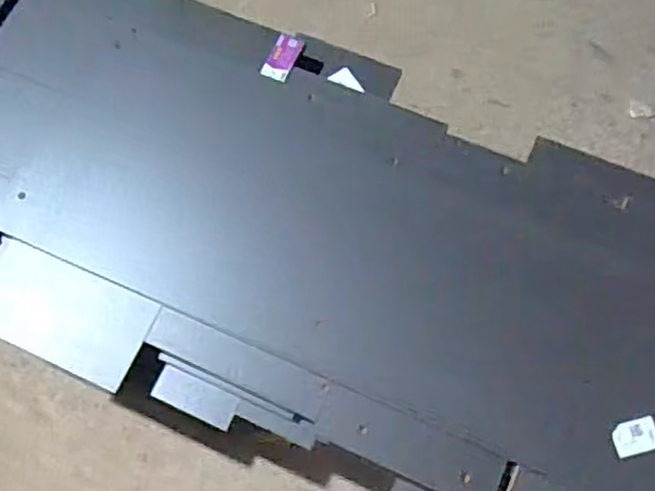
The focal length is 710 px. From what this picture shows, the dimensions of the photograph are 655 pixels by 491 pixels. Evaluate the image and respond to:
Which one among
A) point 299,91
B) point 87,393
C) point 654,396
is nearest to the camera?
point 654,396

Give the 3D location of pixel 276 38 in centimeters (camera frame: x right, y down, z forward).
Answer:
(-8.6, -34.9, 119.9)

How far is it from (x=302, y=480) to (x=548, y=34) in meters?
1.07

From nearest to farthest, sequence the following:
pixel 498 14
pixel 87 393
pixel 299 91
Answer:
pixel 299 91 → pixel 87 393 → pixel 498 14

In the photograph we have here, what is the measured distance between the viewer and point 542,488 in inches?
38.14

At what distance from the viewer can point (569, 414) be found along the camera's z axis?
38.86 inches

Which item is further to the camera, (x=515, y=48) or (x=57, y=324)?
(x=515, y=48)

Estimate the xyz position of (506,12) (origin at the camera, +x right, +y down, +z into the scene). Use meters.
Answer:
(0.394, -0.512, 1.567)

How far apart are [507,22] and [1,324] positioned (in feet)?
3.91

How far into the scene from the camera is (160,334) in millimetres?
1065

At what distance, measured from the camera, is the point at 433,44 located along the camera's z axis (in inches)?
63.18

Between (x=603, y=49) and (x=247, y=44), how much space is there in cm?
82.6

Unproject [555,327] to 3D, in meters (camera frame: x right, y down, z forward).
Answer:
(0.329, 0.119, 1.029)

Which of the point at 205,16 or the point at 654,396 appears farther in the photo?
the point at 205,16

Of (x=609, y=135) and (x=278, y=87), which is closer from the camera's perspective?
(x=278, y=87)

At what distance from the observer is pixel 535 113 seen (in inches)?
58.68

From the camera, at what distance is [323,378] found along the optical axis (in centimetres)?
103.5

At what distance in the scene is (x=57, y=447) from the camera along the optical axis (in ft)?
4.54

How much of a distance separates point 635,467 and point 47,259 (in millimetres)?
960

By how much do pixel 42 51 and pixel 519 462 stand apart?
97.1 centimetres

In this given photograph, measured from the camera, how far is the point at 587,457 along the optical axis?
3.167 ft

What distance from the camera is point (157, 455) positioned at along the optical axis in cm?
130.8

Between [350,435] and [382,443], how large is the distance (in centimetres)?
4.7
